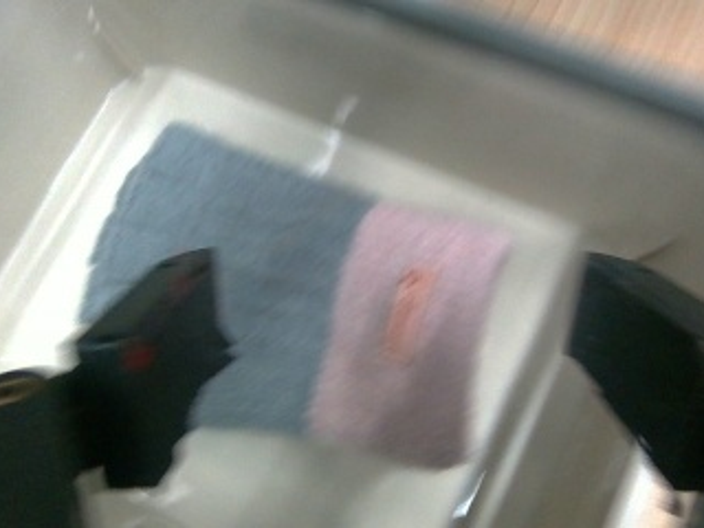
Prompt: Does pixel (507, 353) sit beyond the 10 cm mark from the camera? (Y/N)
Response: Y.

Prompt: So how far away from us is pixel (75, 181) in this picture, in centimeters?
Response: 22.4 cm.

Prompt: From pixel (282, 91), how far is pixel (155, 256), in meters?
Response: 0.087 m.

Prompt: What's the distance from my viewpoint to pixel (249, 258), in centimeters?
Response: 18.3 cm.

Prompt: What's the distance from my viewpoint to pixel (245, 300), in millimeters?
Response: 179 mm.

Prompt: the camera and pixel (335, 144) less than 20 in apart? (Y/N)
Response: Y.

